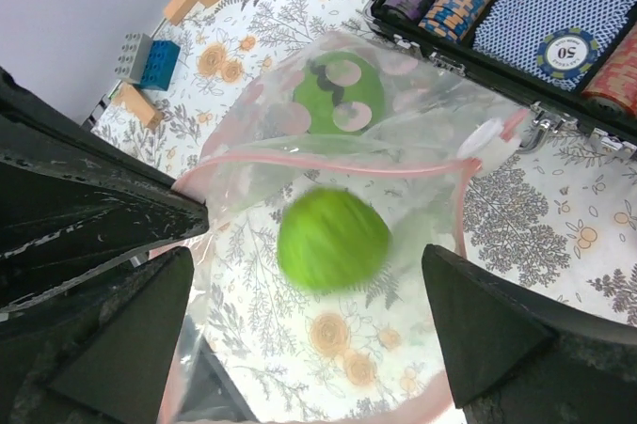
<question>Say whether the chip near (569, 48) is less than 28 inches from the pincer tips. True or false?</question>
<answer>True</answer>
